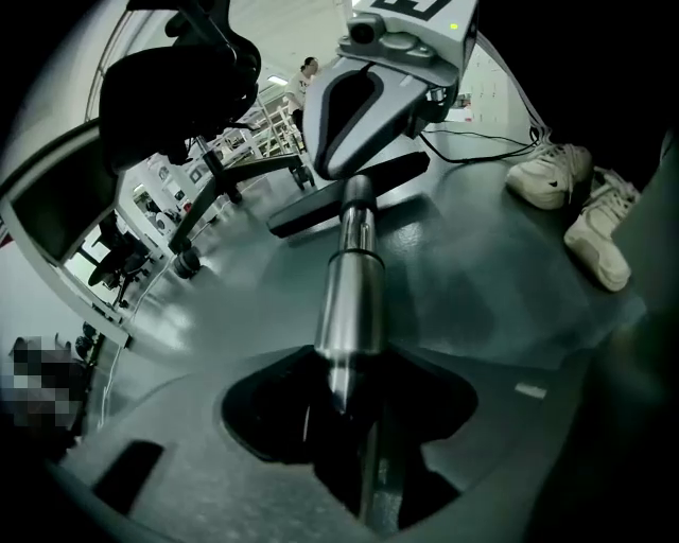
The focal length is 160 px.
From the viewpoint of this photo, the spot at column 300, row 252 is 23 centimetres away.
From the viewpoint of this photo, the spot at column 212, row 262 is 32 centimetres away.
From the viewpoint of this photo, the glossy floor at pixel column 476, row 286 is 12 centimetres away.
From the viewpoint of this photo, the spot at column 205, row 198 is 38 centimetres away.
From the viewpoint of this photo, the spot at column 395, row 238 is 19 centimetres away.
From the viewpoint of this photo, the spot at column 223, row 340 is 17 centimetres away.
